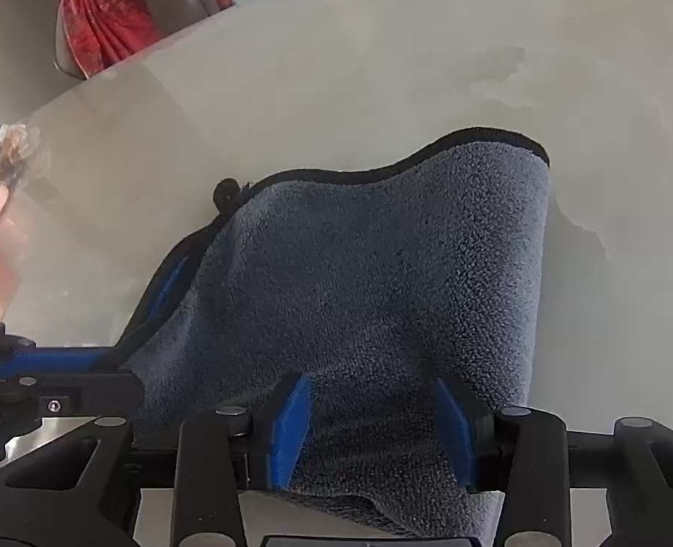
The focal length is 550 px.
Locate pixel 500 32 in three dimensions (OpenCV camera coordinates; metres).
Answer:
(0.100, -0.150, 0.308)

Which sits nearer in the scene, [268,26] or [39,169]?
[268,26]

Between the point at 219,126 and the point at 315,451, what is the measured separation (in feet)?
1.036

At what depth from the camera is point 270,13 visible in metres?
0.519

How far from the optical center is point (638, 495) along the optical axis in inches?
2.58

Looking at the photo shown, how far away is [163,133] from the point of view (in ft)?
1.558

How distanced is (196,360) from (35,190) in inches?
20.04

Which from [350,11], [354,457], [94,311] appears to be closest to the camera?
[354,457]

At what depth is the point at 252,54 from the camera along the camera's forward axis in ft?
1.549

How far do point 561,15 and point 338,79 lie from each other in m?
0.157

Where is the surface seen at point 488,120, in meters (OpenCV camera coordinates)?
(0.077, -0.079, 0.267)

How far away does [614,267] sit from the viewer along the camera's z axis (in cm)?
18.8

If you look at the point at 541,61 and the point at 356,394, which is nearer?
the point at 356,394

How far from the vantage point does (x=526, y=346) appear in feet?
0.545

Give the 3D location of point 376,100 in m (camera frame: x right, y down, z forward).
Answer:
(0.024, -0.107, 0.328)

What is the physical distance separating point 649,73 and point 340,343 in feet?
0.660

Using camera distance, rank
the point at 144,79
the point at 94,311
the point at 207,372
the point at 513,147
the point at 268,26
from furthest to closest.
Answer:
the point at 144,79
the point at 268,26
the point at 94,311
the point at 207,372
the point at 513,147

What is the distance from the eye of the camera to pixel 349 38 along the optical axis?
15.66 inches

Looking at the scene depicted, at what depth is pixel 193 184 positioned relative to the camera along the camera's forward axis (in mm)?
385

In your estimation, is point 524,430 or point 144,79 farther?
point 144,79

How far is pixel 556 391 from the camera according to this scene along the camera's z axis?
0.571 ft

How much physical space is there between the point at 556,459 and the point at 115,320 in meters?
0.317

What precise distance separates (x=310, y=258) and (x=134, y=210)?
0.240 metres
